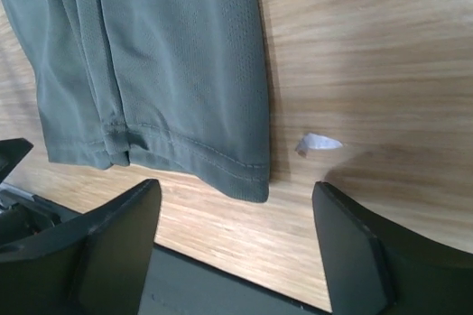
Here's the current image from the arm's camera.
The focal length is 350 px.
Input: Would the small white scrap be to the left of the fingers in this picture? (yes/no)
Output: No.
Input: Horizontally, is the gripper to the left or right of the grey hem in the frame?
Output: Right.
